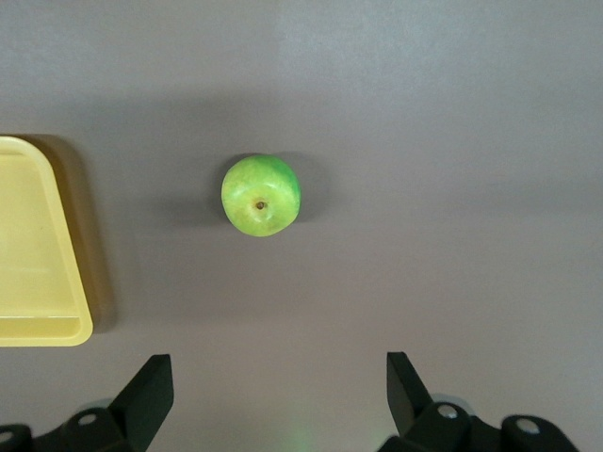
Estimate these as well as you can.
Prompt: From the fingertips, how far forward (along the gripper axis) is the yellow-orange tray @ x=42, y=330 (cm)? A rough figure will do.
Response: 29 cm ahead.

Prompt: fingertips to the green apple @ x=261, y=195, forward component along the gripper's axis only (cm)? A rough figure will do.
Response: 19 cm along the approach axis.

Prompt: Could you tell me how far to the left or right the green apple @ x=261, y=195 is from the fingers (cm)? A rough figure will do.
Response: It comes to 3 cm to the left.

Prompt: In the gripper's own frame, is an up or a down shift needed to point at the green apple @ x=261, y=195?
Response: In the tool frame, pointing straight at the green apple @ x=261, y=195 requires the gripper to move up.

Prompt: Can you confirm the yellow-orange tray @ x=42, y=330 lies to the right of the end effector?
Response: No.

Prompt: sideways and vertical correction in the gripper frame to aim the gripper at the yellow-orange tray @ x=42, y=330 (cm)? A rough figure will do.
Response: Shift 32 cm to the left and 11 cm down.

